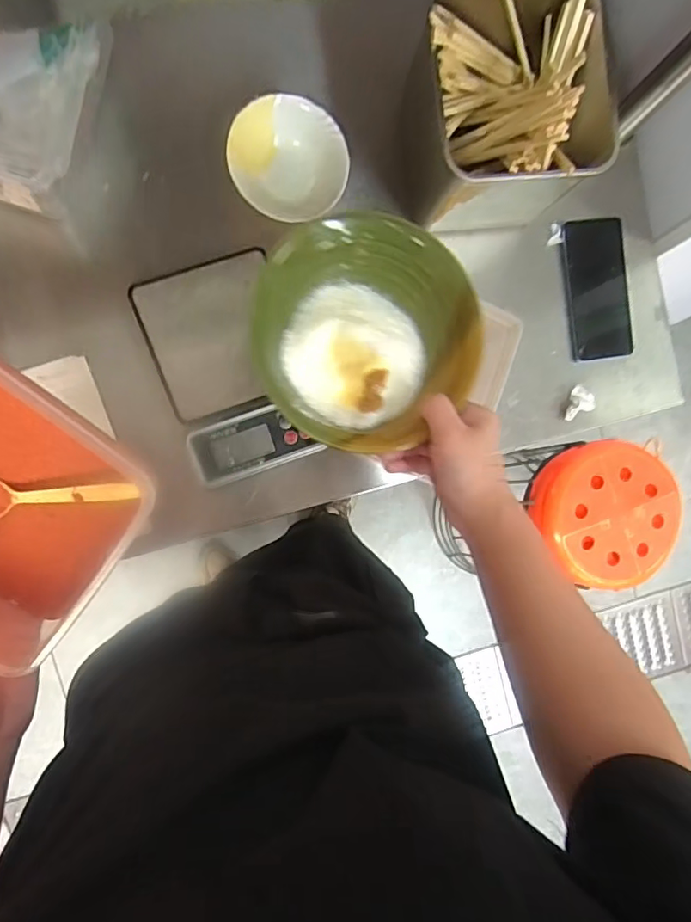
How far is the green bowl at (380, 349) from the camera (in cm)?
46.8
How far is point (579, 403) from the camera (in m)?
0.638
